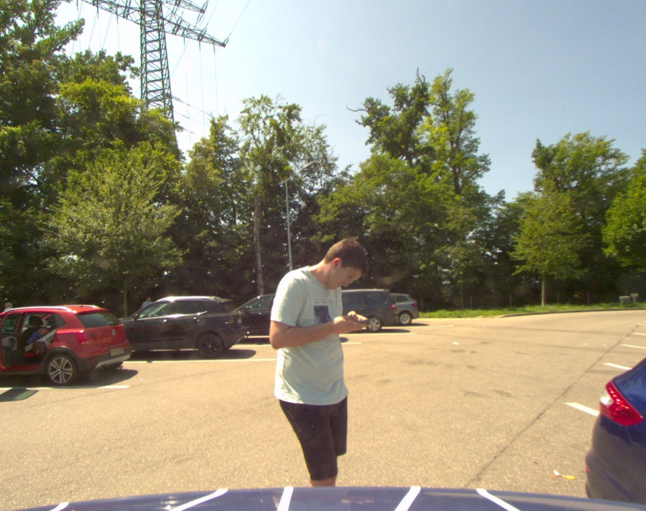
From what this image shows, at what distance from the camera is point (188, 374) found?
25.3ft

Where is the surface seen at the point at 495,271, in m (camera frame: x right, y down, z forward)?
(15.57, 1.65, 35.97)

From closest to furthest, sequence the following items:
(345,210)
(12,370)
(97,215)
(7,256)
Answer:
(12,370), (97,215), (7,256), (345,210)

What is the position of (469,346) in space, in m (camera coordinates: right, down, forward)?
(4.28, 2.71, 11.25)

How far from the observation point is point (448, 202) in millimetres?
33544

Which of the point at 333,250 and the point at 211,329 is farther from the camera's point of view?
the point at 333,250

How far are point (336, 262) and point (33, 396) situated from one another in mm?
21684

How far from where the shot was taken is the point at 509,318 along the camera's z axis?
2130cm

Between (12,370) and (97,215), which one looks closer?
(12,370)

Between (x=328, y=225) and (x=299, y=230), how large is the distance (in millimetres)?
2487

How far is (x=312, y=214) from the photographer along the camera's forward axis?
99.5ft

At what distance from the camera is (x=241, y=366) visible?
8633mm

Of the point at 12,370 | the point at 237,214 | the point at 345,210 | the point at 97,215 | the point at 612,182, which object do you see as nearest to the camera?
the point at 12,370

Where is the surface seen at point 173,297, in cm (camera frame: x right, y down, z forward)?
(-930, 262, 2236)

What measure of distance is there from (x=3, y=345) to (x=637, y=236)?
33.7 meters

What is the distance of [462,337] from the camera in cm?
1371

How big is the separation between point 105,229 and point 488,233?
109 ft

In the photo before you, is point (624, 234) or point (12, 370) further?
point (624, 234)

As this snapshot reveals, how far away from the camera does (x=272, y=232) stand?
2959 cm

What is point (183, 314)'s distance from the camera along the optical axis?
30.9ft

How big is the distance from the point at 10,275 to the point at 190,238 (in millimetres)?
9546

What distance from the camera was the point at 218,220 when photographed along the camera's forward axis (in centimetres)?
2687

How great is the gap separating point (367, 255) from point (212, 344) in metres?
21.5
